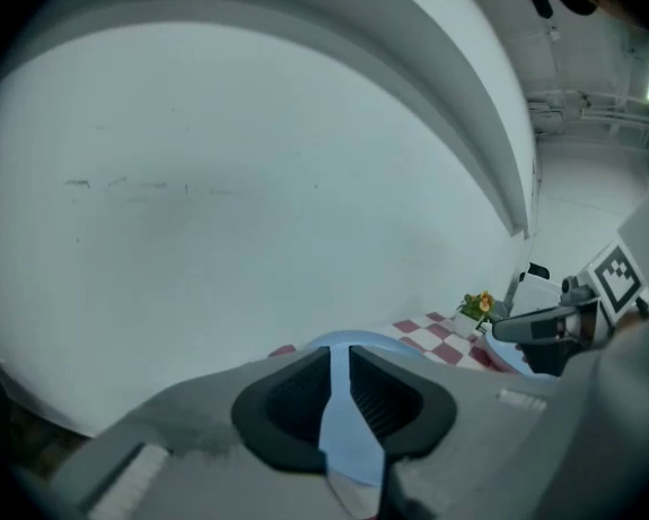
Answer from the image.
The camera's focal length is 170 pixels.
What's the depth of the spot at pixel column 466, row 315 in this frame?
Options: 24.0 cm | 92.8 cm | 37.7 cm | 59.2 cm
37.7 cm
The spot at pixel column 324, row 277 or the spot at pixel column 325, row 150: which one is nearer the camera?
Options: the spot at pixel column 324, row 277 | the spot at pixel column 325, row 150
the spot at pixel column 325, row 150
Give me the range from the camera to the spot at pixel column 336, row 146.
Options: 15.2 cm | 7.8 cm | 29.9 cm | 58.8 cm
29.9 cm
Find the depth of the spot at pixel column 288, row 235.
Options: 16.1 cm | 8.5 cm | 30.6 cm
30.6 cm
